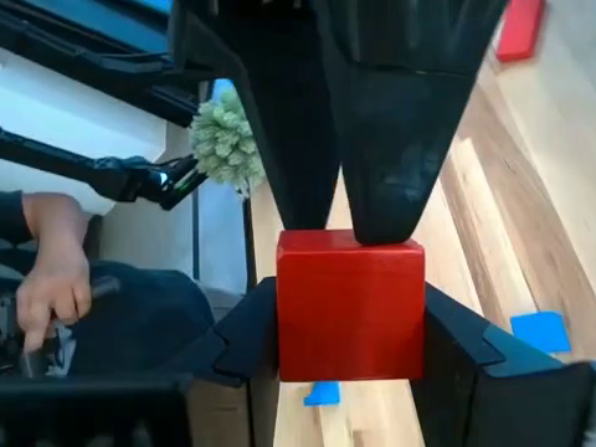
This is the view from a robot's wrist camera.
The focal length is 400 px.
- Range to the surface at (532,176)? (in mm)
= 364
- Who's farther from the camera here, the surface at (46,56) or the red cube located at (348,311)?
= surface at (46,56)
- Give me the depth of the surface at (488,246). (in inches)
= 14.9
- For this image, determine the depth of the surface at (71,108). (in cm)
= 288.1
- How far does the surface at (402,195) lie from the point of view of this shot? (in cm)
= 8.4
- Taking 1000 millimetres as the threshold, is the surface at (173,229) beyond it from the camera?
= Yes
